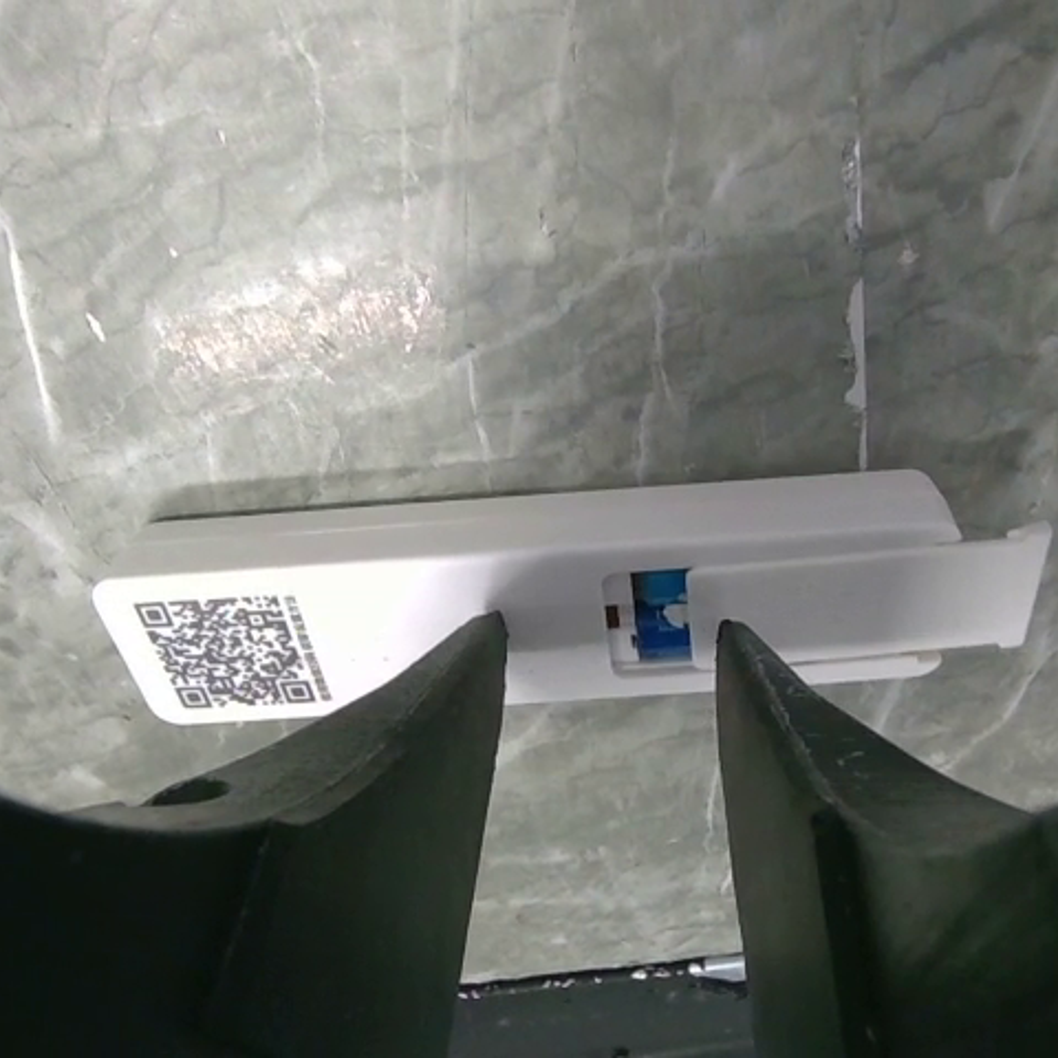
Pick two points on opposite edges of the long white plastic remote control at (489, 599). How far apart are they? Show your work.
Physical size ~ 16.3 cm
Opposite edges: (104, 626), (1045, 561)
Size in the image = sqrt((1045 - 104)**2 + (626 - 561)**2) = 943 px
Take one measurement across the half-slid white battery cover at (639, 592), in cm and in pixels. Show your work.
Physical size ~ 16.3 cm
Opposite edges: (103, 624), (1041, 569)
Size in the image = sqrt((1041 - 103)**2 + (624 - 569)**2) = 940 px
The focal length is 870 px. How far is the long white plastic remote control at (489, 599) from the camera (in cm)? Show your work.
Distance from the camera = focal length * physical size / size in the image = 870 * 16.3 / 943 = 15.0 cm
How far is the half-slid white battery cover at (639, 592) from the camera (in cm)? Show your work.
Distance from the camera = focal length * physical size / size in the image = 870 * 16.3 / 940 = 15.1 cm
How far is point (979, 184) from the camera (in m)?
0.134
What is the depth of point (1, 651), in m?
0.178
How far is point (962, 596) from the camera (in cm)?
15.0
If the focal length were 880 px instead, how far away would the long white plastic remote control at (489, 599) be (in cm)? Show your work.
Distance from the camera = focal length * physical size / size in the image = 880 * 16.3 / 943 = 15.2 cm
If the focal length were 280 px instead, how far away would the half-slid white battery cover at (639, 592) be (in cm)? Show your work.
Distance from the camera = focal length * physical size / size in the image = 280 * 16.3 / 940 = 4.9 cm
